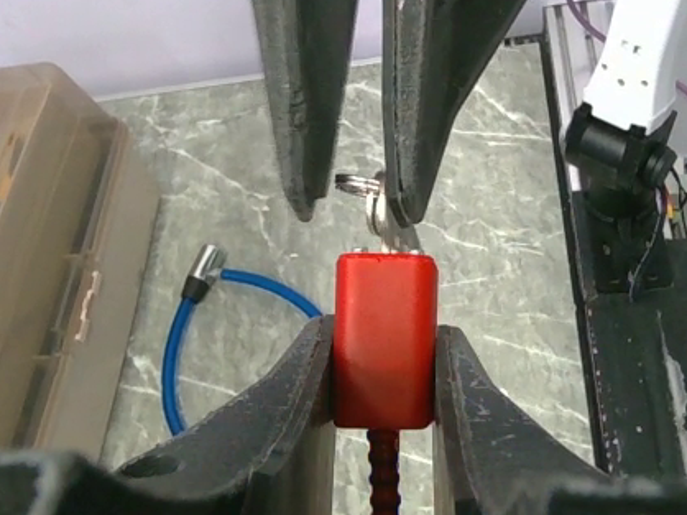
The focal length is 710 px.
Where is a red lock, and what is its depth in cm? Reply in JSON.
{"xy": [383, 296], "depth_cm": 12.3}
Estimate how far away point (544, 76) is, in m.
0.81
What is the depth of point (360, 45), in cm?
83.9
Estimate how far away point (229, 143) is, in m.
0.84
